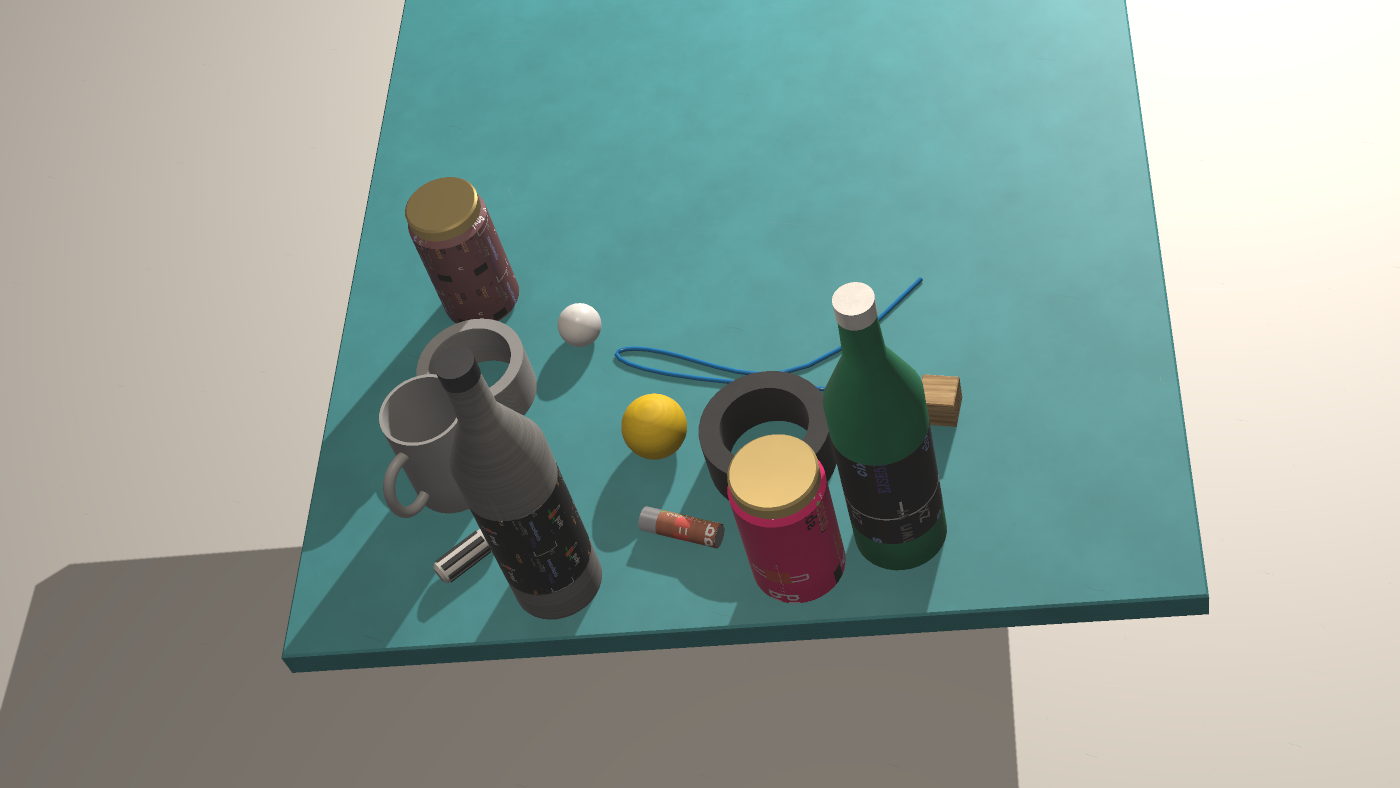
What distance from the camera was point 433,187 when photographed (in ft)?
5.698

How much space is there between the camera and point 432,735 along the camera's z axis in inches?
96.28

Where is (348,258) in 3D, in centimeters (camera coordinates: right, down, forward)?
(-54.0, -20.8, 298.0)

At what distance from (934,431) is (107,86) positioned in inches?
85.24

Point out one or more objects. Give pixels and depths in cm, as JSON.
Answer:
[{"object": "bottle", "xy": [517, 495], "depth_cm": 146.4}]

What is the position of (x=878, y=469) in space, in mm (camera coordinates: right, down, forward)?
(134, 57, 1454)

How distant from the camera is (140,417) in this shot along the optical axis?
2865mm

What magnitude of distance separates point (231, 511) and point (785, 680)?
0.853 metres

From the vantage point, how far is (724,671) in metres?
2.420

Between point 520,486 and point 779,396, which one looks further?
point 779,396

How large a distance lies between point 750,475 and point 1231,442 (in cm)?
118.5

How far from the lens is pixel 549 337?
5.867ft

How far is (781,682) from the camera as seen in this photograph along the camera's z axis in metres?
2.395

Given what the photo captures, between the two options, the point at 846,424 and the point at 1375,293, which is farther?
the point at 1375,293

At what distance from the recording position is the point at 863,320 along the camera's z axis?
135.2 centimetres

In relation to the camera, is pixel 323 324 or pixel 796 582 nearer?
pixel 796 582

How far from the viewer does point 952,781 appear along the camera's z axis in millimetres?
2273

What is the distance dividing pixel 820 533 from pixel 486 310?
17.66 inches
